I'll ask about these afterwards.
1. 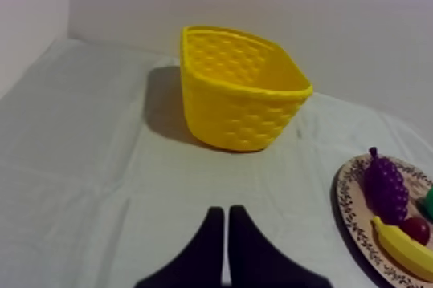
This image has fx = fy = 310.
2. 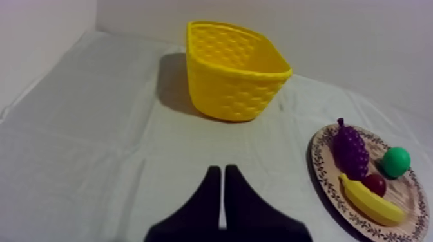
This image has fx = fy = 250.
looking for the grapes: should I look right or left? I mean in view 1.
right
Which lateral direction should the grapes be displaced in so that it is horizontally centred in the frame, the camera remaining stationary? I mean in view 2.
left
